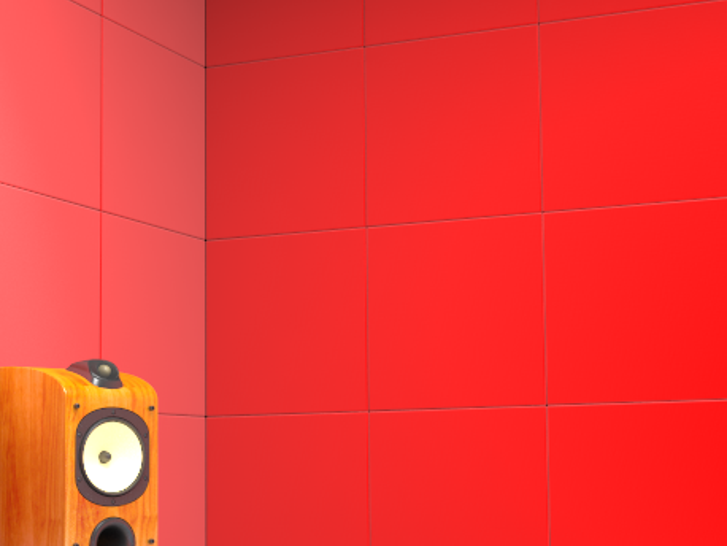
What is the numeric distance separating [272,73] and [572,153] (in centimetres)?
92

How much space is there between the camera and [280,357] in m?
3.90

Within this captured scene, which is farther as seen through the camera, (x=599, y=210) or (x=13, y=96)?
(x=599, y=210)

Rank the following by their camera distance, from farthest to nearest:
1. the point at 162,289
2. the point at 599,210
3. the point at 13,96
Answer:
the point at 162,289, the point at 599,210, the point at 13,96

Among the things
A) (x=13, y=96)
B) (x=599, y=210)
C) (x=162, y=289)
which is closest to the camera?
(x=13, y=96)

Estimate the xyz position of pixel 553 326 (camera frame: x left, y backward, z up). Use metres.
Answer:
(-0.49, -3.58, -0.14)

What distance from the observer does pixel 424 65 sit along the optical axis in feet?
12.5

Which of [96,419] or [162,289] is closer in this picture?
[96,419]

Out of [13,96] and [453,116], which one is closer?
[13,96]

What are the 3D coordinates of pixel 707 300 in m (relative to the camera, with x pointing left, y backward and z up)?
(-0.85, -3.42, -0.07)

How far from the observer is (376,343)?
3.78 meters

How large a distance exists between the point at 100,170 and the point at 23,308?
19.0 inches

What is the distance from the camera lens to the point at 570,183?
3.61m

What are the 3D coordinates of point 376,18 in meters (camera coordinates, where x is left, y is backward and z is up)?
(-0.04, -3.90, 0.69)

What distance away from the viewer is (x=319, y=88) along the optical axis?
3.95 meters

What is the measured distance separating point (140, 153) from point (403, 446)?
104 cm

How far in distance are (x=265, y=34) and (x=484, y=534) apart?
1.53 metres

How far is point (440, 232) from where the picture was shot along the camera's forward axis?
12.3ft

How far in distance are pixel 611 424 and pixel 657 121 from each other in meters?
0.77

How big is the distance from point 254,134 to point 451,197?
633mm

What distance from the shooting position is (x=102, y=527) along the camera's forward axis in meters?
2.58

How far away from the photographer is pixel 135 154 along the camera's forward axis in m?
3.76

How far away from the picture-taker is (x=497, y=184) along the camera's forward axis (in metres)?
3.69
